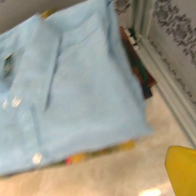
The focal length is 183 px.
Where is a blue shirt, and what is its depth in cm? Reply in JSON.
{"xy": [47, 94], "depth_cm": 23.1}
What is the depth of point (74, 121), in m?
0.219
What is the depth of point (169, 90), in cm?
37.7
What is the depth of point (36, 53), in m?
0.238
